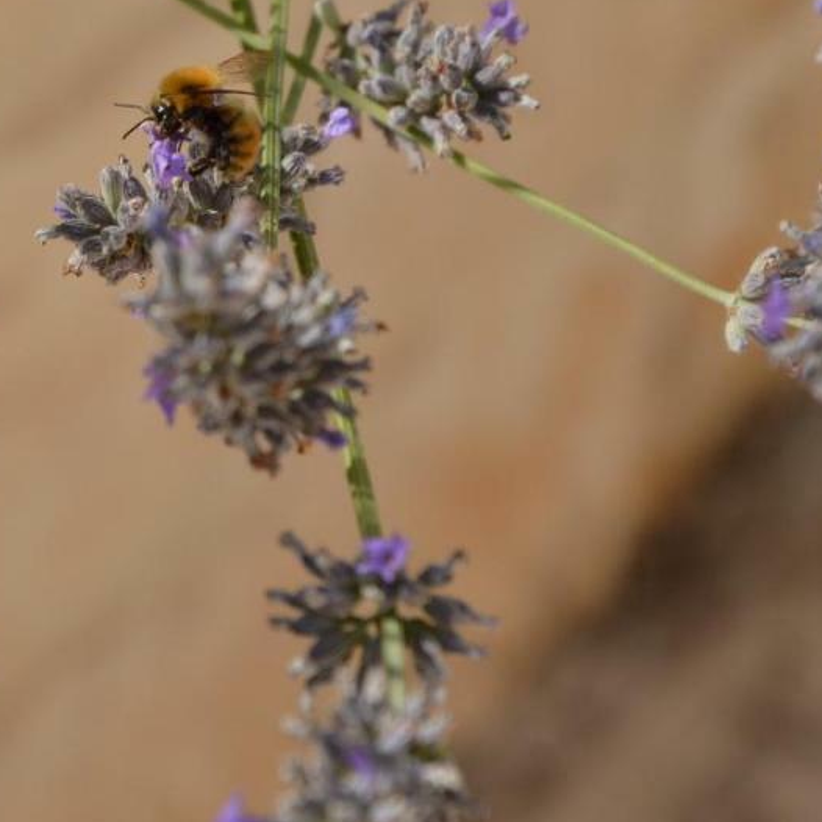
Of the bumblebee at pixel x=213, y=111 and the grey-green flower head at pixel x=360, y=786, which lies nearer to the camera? The grey-green flower head
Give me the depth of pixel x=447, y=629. 249 mm
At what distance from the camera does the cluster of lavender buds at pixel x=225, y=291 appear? 233 mm
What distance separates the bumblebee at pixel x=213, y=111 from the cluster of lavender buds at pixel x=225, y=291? 63 mm
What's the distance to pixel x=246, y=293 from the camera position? 232 mm
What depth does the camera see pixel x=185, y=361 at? 235 mm
